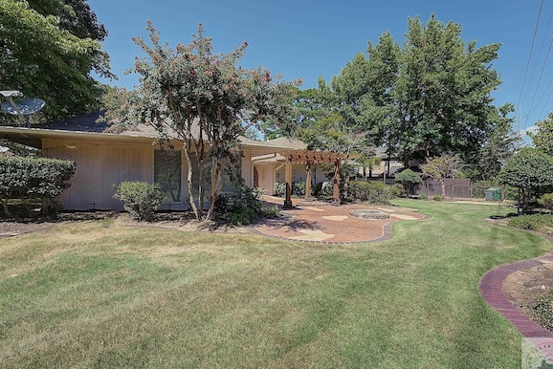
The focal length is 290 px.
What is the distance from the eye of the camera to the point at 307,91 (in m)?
32.3

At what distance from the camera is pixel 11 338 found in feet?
8.67

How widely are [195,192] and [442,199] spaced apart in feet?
63.8

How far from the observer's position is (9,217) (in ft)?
26.1

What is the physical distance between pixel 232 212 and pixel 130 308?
242 inches

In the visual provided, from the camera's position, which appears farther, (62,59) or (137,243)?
(62,59)

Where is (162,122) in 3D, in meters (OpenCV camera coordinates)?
(-3.27, -1.76, 8.15)

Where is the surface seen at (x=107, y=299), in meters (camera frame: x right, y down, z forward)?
(-2.07, 1.41, 3.49)

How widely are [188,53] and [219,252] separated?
4.52 meters

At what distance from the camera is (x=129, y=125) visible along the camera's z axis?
7437 mm

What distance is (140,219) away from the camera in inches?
333

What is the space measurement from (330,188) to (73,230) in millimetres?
15312

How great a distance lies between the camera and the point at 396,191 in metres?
20.6

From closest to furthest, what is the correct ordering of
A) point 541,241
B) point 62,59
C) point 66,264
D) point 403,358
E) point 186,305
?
point 403,358 → point 186,305 → point 66,264 → point 541,241 → point 62,59

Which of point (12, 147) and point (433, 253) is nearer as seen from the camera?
point (433, 253)

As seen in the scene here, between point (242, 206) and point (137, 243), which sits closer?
point (137, 243)

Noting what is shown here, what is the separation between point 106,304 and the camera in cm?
337

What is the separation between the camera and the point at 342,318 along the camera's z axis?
314 centimetres

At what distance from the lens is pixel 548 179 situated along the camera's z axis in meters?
9.73

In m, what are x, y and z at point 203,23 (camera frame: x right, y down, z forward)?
(-1.83, -4.02, 7.12)

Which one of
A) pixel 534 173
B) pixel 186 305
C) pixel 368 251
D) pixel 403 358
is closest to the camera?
pixel 403 358

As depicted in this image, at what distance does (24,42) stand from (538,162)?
722 inches

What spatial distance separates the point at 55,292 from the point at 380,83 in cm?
3194
